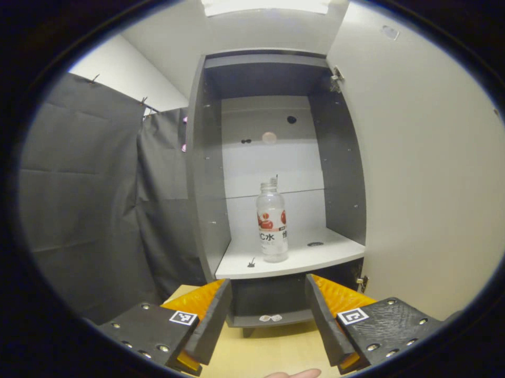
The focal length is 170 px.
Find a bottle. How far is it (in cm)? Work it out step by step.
Location: (271, 216)
Edges: (258, 221), (285, 218)
Span in pixels = √((285 - 258)² + (221 - 218)²) = 27 px
Real span ≈ 6.1 cm
Distance from the camera = focal length · real span / span in pixels = 170 · 6.1 / 27 = 38.4 cm
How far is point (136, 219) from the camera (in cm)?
84.1
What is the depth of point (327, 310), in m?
0.076
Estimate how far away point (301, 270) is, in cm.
34.3
